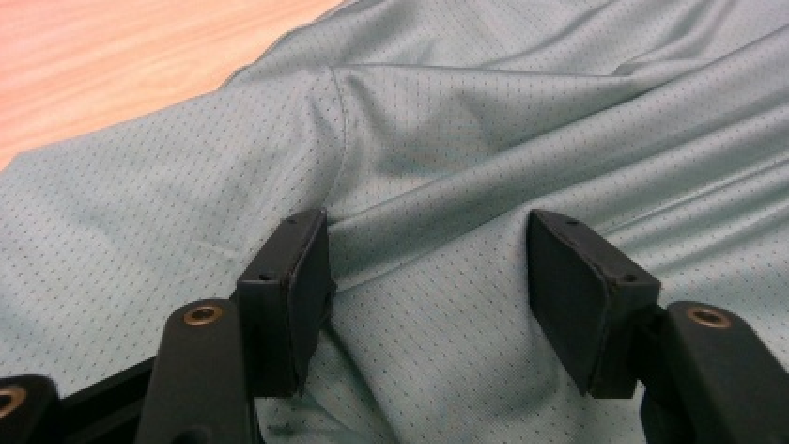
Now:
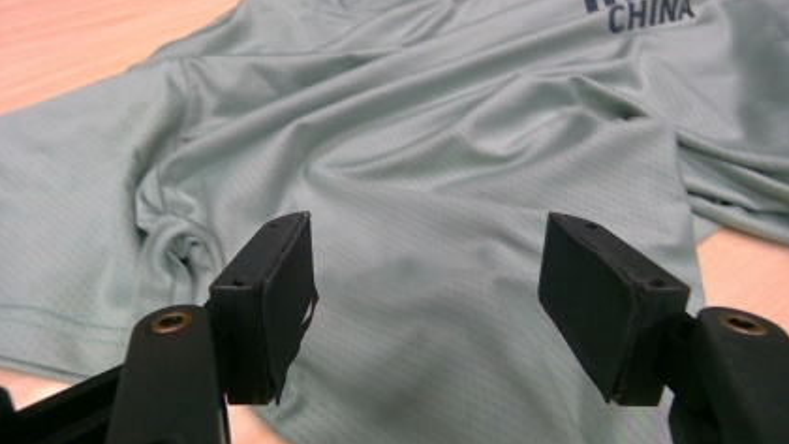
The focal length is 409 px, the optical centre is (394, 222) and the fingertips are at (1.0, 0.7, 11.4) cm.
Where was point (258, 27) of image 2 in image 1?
[426, 7]
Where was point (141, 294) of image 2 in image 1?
out of view
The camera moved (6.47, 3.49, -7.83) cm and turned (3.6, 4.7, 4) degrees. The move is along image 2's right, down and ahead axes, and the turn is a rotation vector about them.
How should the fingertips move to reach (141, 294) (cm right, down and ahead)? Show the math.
In image 1: out of view, so can't triangulate
Depth ≈ 16.2 cm
Right of the camera = (x − centre x) × depth ÷ focal length = (141 − 394) × 16.2 ÷ 409 = -10.0 cm
Down from the camera = (y − centre y) × depth ÷ focal length = (294 − 222) × 16.2 ÷ 409 = 2.9 cm
From the fingertips = (right, down, depth) − fingertips = (-10.0, 2.9, 16.2) − (1.0, 0.7, 11.4) = (-11.0, 2.2, 4.8) cm
Would closing now pinch that exact spot? no
